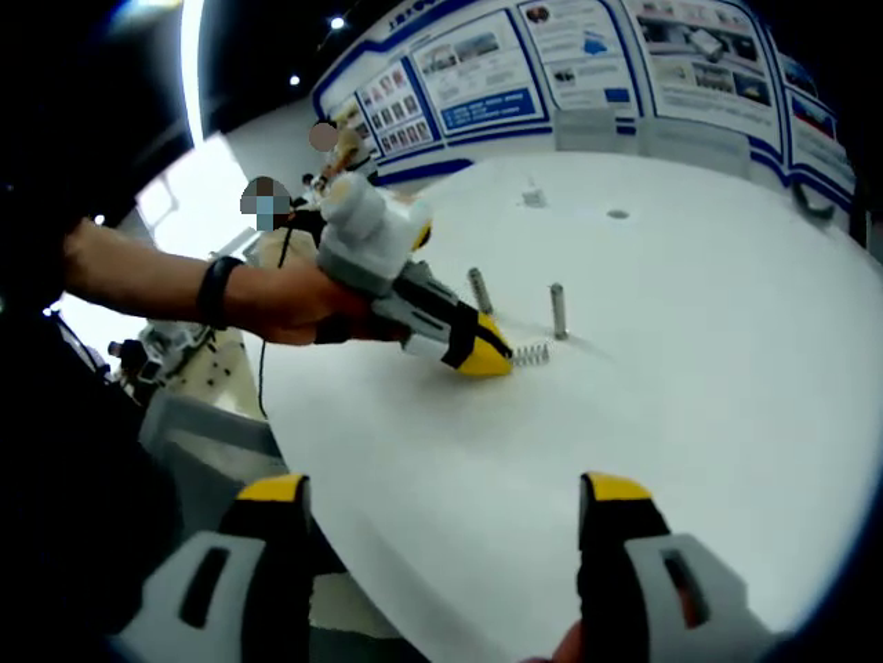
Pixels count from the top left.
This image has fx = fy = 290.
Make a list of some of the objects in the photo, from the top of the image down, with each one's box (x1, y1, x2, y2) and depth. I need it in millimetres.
blue white poster board: [357, 61, 436, 156]; 2448 mm
black wristband: [196, 256, 243, 330]; 183 mm
metal cylinder: [468, 268, 493, 315]; 308 mm
metal cylinder: [550, 283, 568, 340]; 229 mm

